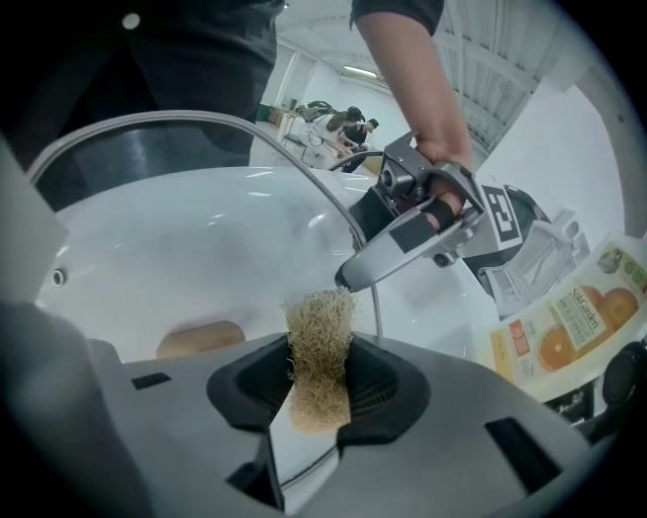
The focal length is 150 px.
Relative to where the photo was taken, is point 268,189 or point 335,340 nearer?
point 335,340

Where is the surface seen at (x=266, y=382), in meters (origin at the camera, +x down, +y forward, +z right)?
(0.067, 0.065, -0.029)

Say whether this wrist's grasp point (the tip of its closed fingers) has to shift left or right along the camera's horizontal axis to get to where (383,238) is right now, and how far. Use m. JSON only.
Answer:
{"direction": "right", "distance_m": 0.049}

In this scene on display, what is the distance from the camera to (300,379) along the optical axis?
0.274 ft

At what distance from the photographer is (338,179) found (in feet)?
0.661

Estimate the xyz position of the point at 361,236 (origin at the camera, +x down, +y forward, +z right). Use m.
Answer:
(-0.017, 0.123, 0.033)

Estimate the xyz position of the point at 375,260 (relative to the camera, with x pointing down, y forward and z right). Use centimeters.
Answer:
(0.3, 9.9, 3.7)

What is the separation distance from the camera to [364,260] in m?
0.102

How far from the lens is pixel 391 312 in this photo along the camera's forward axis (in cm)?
24.1

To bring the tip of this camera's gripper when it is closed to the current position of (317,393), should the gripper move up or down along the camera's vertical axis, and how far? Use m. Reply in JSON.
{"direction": "down", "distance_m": 0.037}

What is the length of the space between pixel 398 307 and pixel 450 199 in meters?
0.207

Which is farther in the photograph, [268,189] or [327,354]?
[268,189]

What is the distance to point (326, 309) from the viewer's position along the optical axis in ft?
0.267

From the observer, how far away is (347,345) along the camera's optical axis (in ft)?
0.273

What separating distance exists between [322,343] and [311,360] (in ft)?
0.048

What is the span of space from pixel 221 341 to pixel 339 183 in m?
0.220

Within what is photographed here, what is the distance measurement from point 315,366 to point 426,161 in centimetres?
18.9

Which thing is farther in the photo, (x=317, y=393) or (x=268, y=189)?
(x=268, y=189)

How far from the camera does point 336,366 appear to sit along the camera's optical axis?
8.3 centimetres

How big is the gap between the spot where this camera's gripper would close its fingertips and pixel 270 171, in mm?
147

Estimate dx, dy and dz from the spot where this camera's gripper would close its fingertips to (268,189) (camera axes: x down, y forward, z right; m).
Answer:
(-0.117, 0.029, -0.043)

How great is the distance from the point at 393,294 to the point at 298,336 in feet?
0.745

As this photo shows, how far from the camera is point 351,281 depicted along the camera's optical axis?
0.109 meters

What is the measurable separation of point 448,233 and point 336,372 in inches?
4.74

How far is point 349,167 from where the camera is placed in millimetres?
2330
